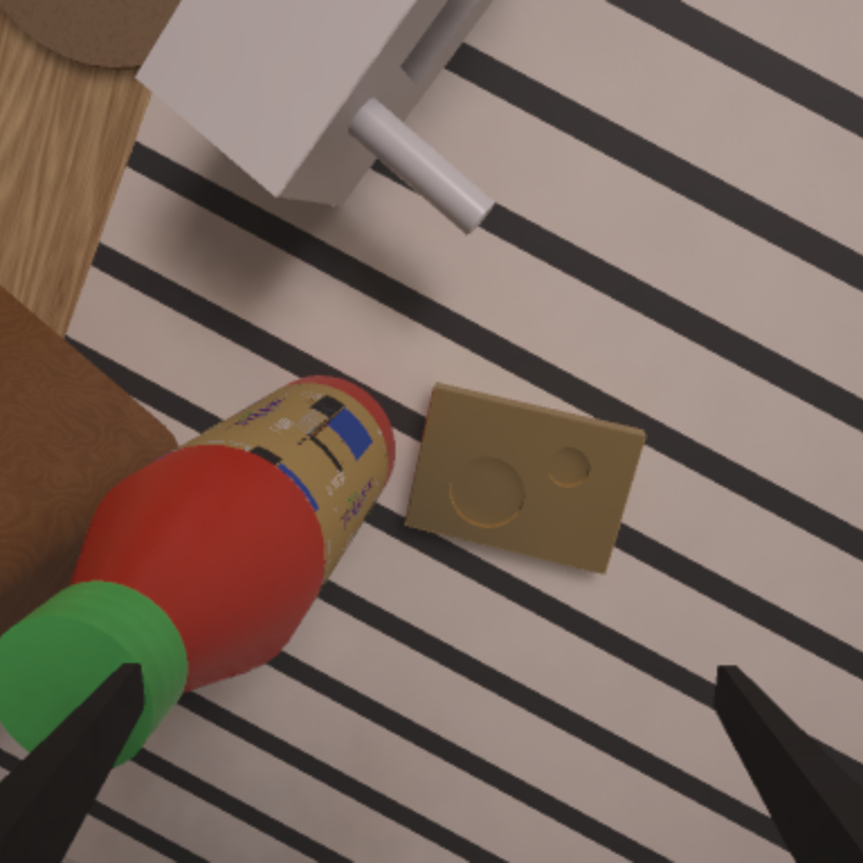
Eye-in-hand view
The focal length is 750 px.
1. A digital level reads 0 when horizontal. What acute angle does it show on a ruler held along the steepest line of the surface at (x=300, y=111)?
About 0°
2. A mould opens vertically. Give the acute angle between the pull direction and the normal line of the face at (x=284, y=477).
About 90°
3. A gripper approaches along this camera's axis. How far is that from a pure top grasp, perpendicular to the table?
About 17°
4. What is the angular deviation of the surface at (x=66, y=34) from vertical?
About 90°
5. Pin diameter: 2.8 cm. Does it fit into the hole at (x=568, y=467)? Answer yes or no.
No
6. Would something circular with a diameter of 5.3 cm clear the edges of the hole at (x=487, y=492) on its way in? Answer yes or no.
No
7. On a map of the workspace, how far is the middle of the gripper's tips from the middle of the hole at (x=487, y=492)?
About 1.9 cm
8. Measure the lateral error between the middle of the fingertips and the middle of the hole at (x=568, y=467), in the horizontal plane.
About 2.8 cm
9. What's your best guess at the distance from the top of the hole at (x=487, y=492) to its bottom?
About 0.3 cm
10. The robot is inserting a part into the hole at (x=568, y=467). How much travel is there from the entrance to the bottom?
About 0.3 cm
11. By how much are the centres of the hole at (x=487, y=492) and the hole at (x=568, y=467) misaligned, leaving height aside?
About 2.9 cm
